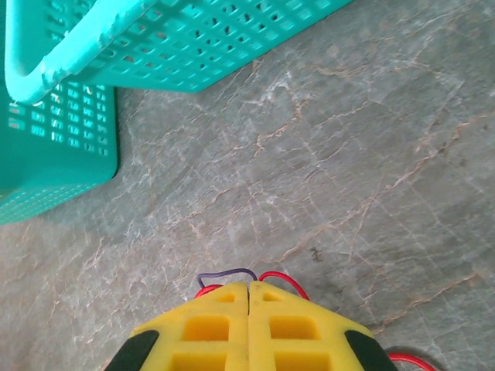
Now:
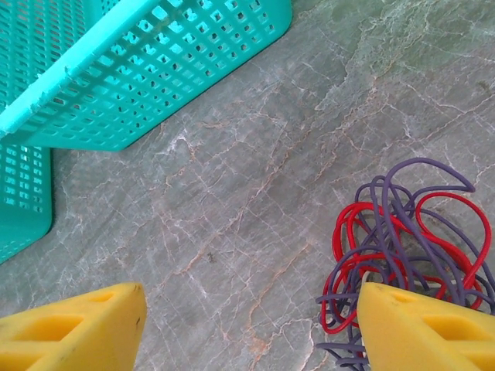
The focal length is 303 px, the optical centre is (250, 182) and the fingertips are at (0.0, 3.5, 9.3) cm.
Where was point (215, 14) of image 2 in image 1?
out of view
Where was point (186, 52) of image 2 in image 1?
out of view
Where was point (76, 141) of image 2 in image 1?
[149, 80]
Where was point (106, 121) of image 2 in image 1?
[189, 57]
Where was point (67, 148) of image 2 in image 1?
[138, 88]
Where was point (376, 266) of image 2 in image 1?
out of view
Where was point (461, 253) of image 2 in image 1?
out of view
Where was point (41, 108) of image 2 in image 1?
[113, 40]
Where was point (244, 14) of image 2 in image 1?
out of view
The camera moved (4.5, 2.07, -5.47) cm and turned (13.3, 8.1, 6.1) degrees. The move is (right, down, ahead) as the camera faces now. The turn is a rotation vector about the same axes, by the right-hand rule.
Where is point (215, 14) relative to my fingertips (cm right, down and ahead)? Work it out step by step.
Same point in image 1: out of view, so can't triangulate
Estimated depth ≈ 17.7 cm
Right of the camera ≈ -2.1 cm
Down from the camera ≈ -10.0 cm
From the fingertips = (right, down, depth) - fingertips = (-2.1, -10.0, 17.7) - (0.0, 3.5, 9.3) = (-2.1, -13.5, 8.4) cm
Between the fingers? no
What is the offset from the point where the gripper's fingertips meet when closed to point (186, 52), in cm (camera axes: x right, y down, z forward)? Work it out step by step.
Same point in image 1: out of view, so can't triangulate
Estimated depth ≈ 19.1 cm
Right of the camera = (x - centre x) * depth / focal length = (186 - 250) * 19.1 / 303 = -4.0 cm
Down from the camera = (y - centre y) * depth / focal length = (52 - 182) * 19.1 / 303 = -8.2 cm
From the fingertips = (right, down, depth) - fingertips = (-4.0, -8.2, 19.1) - (0.0, 3.5, 9.3) = (-4.0, -11.7, 9.8) cm
Between the fingers? no
